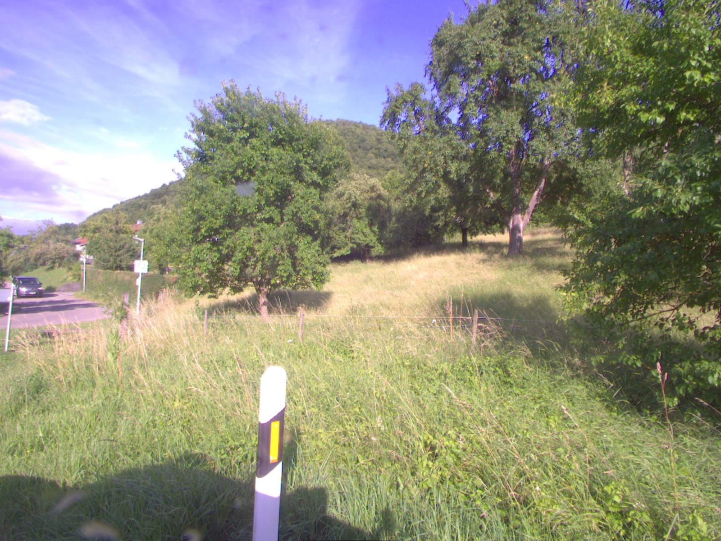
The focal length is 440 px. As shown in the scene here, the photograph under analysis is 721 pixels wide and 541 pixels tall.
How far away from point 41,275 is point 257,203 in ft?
207

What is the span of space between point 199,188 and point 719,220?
12799mm

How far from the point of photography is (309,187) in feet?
53.1

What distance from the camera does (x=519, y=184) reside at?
88.5ft

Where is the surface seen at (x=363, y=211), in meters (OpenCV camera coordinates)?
(0.22, -4.64, 36.18)

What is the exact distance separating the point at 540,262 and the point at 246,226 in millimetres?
14312

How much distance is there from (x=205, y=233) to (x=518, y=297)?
10.4 meters

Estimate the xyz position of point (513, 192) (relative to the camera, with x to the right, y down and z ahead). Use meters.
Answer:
(8.79, -4.33, 25.76)

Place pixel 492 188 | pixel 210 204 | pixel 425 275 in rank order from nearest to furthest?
pixel 210 204 < pixel 425 275 < pixel 492 188

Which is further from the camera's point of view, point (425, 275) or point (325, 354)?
point (425, 275)

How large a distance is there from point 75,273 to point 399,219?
40.2 meters

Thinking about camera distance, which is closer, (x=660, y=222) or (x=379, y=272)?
(x=660, y=222)

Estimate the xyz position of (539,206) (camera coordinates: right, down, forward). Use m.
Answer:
(12.94, -4.44, 32.36)

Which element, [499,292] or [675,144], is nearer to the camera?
[675,144]

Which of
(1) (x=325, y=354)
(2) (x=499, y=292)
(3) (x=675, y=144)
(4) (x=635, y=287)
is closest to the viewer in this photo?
(4) (x=635, y=287)

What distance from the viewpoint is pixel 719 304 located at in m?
5.05

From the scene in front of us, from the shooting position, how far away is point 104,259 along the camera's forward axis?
45.9 meters

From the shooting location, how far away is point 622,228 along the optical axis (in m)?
4.94

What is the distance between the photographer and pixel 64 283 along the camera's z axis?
51.1 meters

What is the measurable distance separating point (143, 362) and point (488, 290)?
42.3 ft

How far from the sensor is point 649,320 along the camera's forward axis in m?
5.32

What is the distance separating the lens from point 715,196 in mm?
3547

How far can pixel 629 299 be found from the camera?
488 cm
